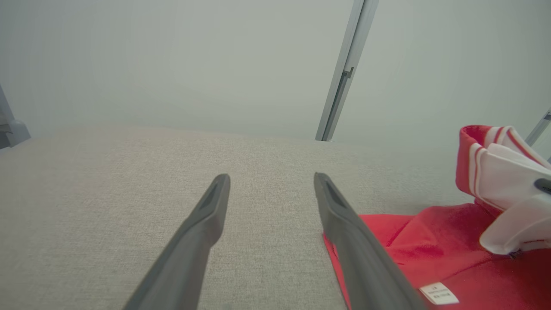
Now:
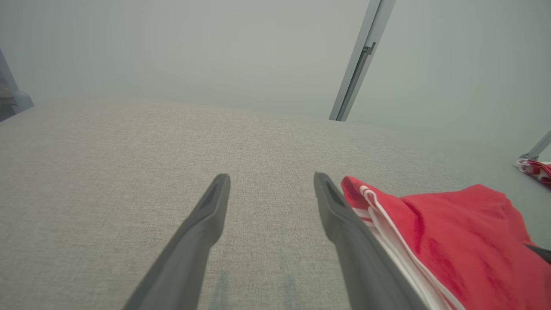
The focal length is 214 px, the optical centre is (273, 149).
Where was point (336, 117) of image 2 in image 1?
[322, 137]
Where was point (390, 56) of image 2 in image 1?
[368, 79]
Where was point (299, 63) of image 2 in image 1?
[284, 88]
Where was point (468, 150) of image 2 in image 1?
[444, 163]
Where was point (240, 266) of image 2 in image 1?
[225, 281]
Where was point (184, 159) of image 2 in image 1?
[175, 184]
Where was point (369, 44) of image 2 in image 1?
[348, 69]
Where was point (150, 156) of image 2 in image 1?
[143, 184]
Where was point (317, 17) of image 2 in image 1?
[298, 47]
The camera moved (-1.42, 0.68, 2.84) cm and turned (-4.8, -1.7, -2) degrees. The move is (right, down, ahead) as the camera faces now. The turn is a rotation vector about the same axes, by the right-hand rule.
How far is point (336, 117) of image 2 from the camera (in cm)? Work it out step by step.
Same point in image 1: (322, 137)
Lens distortion: small
Without the rotation = (322, 137) rotated by (4.8, 1.7, 2) degrees = (330, 121)
Disparity in x = 330 - 336 = -6 px, too small to triangulate
Estimated depth ≈ 74.5 cm
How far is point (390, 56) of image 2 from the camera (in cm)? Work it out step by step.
Same point in image 1: (368, 79)
Lens distortion: small
Without the rotation = (368, 79) rotated by (4.8, 1.7, 2) degrees = (382, 61)
Disparity in x = 382 - 390 = -8 px, too small to triangulate
Estimated depth ≈ 63.4 cm
